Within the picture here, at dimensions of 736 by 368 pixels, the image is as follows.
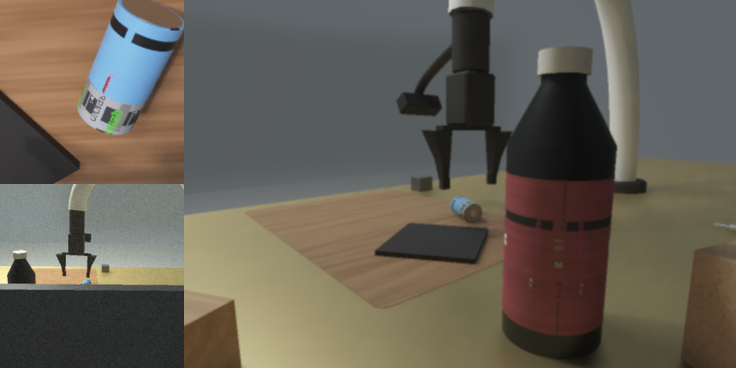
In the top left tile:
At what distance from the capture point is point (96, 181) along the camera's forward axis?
0.21 m

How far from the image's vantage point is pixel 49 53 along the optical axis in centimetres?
16.2

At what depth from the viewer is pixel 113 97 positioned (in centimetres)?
14.4

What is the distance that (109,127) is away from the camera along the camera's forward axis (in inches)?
5.98
